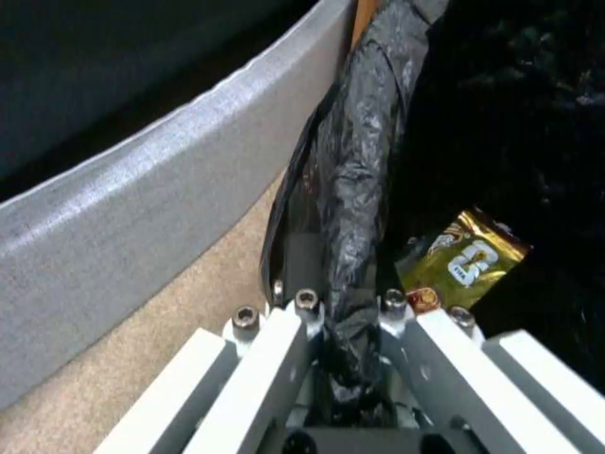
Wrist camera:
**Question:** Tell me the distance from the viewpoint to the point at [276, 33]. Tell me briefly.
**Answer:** I'd estimate 0.503 m.

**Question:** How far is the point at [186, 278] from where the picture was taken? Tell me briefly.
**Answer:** The depth is 0.491 m.

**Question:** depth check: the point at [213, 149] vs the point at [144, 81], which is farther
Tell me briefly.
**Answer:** The point at [213, 149].

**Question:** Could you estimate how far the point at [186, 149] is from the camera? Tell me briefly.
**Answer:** It's 0.388 m away.

